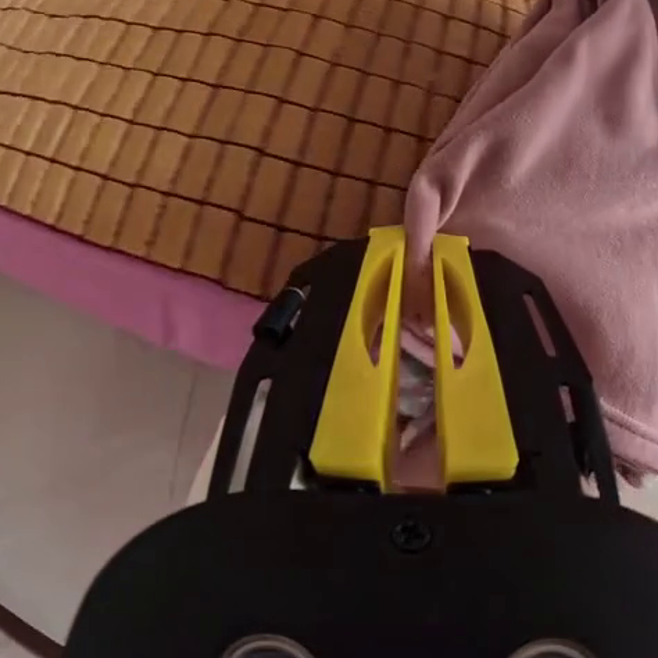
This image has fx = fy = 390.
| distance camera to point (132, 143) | 0.234 m |
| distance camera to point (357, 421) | 0.075 m |
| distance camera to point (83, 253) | 0.236 m |
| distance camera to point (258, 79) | 0.237 m |
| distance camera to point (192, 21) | 0.239 m |
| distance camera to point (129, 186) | 0.233 m |
